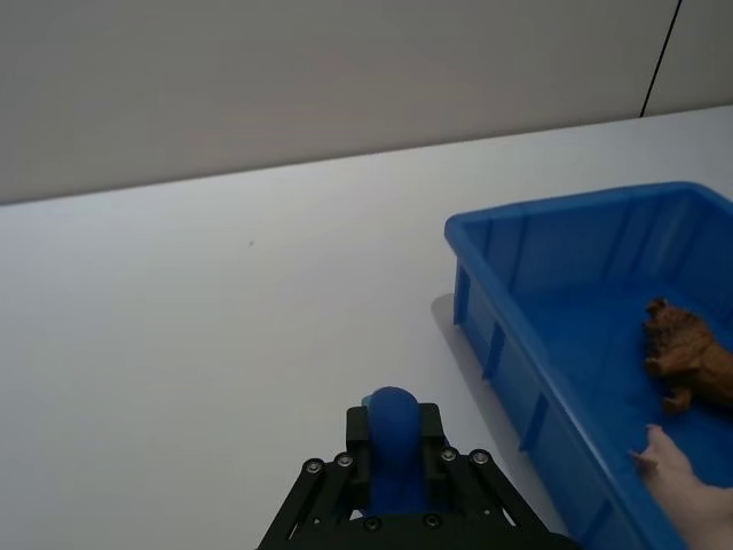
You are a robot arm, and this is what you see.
Report the depth value at the spot at (x=482, y=202). Give it in cm. Reply in plain English. -> In this image, the depth of the spot at (x=482, y=202) is roughly 41.7 cm.
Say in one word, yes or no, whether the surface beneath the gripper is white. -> Yes
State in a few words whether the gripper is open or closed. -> Closed around an object
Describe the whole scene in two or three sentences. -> A black gripper holds a blue object with a rounded top over a plain white surface. To the right is a blue plastic bin containing a brown animal figure and a pale pinkish one. A plain, light-coloured wall or panel runs along the back.
What is the depth value of the spot at (x=503, y=130)? Give it in cm. Reply in plain English. -> The spot at (x=503, y=130) has a depth from the camera of 53.0 cm.
